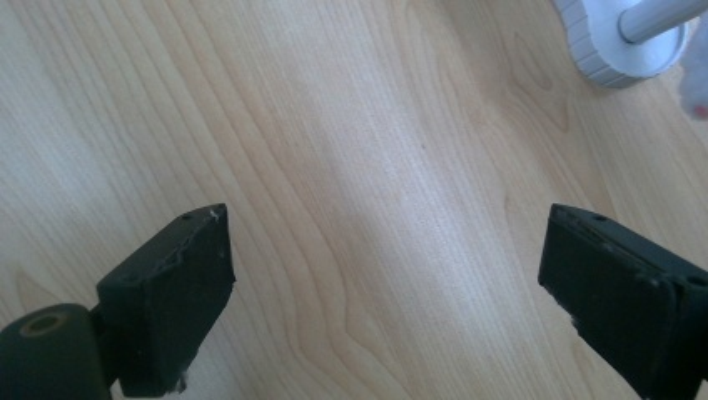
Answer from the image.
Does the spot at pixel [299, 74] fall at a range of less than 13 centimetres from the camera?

no

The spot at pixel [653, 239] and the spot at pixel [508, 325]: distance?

It's about 10.1 centimetres.

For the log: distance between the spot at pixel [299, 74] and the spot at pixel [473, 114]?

That's roughly 9.5 centimetres.

